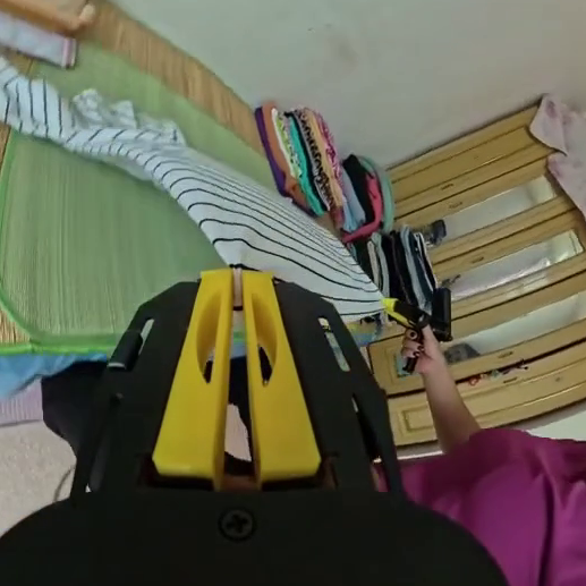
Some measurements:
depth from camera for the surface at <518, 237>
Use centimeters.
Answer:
The surface at <518, 237> lies at roughly 262.8 cm from the camera.
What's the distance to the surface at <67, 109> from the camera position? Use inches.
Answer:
The surface at <67, 109> is at a depth of 22.7 in.
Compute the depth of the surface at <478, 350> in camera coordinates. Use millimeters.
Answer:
The depth of the surface at <478, 350> is 2703 mm.
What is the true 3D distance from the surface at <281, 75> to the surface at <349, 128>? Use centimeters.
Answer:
From the surface at <281, 75> to the surface at <349, 128> it is 90.0 cm.
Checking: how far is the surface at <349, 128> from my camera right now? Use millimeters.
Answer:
Relative to the camera, the surface at <349, 128> sits at a depth of 2442 mm.
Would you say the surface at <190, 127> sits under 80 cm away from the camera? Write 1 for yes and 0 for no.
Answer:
0
